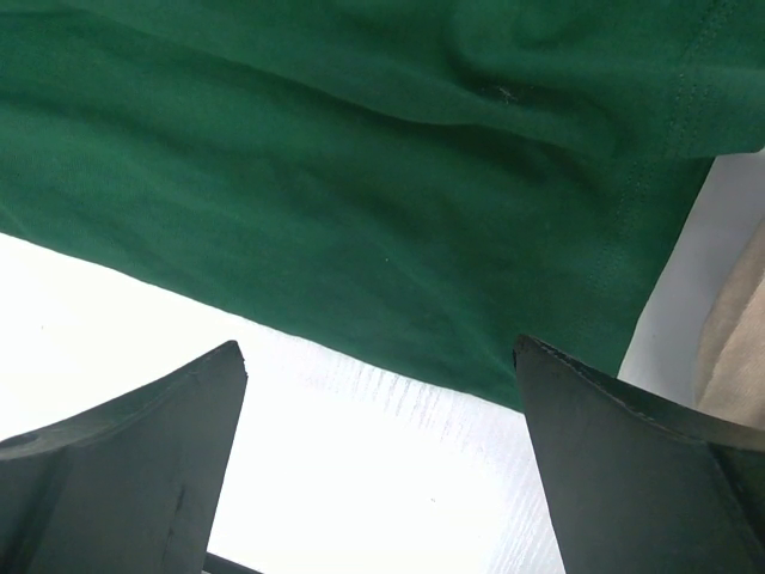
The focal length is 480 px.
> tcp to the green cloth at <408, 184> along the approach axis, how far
The green cloth at <408, 184> is 2.6 in ahead.
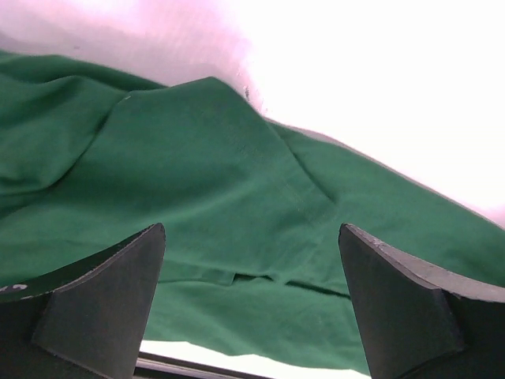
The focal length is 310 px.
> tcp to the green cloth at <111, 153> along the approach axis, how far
The green cloth at <111, 153> is 2.4 in ahead.
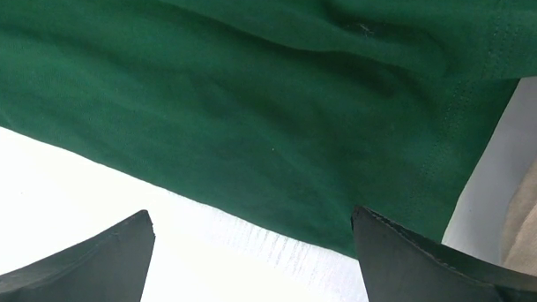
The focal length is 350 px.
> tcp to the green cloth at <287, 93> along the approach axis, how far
The green cloth at <287, 93> is 2.6 in ahead.
